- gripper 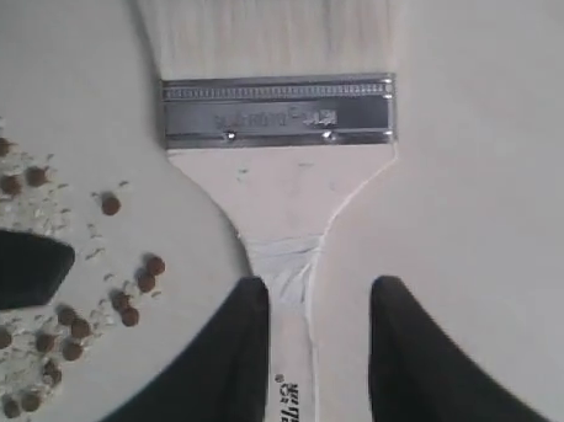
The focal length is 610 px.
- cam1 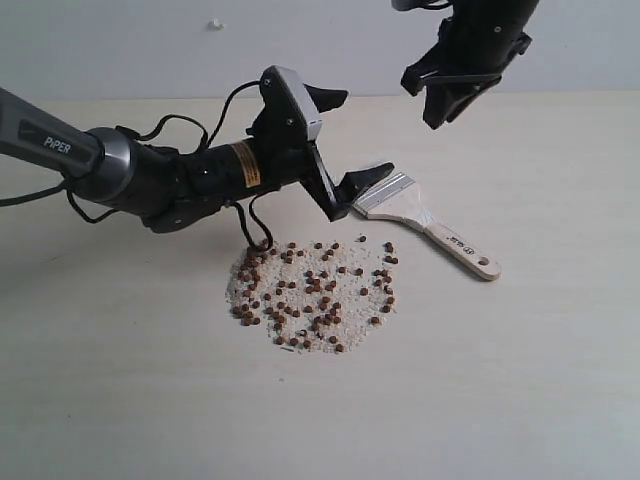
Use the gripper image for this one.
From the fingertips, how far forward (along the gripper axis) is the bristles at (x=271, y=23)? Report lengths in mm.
~158 millimeters
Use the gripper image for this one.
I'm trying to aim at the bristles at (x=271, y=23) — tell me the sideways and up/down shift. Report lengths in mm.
left 17 millimeters, then up 34 millimeters
